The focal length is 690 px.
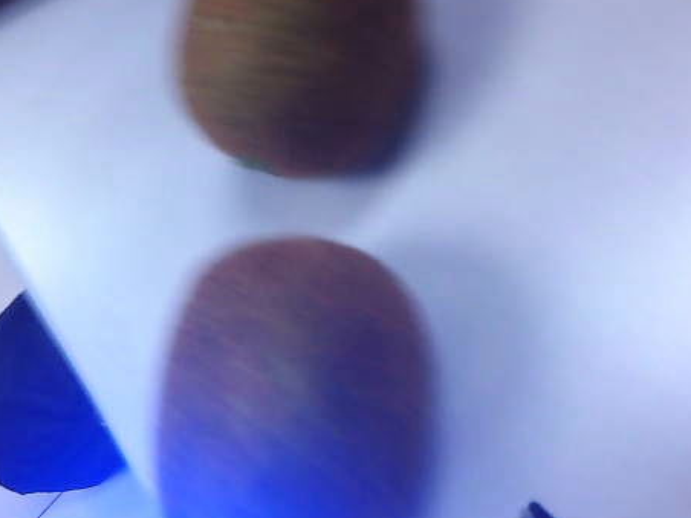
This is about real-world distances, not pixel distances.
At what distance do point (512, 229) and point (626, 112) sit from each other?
3.9 cm

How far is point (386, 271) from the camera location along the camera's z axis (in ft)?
0.498

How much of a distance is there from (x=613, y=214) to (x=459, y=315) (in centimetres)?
4.3

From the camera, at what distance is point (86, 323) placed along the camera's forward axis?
0.716ft

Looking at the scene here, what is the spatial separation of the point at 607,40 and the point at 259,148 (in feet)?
0.305

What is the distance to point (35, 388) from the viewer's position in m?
0.969

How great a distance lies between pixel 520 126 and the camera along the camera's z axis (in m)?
0.181

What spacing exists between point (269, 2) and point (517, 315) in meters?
0.093

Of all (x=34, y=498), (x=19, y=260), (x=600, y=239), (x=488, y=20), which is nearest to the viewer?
(x=600, y=239)

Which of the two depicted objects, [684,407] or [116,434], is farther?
[116,434]

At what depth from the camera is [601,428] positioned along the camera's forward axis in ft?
0.495

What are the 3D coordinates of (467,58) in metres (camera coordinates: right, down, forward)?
(0.034, -0.056, 0.194)

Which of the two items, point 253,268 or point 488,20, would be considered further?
point 488,20

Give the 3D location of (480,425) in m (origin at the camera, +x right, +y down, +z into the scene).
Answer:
(0.031, 0.038, 0.161)

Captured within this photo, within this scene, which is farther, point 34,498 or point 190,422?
point 34,498

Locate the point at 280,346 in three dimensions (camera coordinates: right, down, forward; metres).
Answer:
(-0.012, 0.017, 0.133)

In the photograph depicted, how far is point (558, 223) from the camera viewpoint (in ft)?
0.555

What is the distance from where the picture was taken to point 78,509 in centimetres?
105.8

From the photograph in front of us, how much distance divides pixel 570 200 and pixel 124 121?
0.155 metres

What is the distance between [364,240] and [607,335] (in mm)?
65

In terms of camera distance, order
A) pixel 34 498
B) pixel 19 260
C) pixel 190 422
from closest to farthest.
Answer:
pixel 190 422, pixel 19 260, pixel 34 498

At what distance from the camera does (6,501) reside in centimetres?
111.8

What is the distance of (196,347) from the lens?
0.474 feet
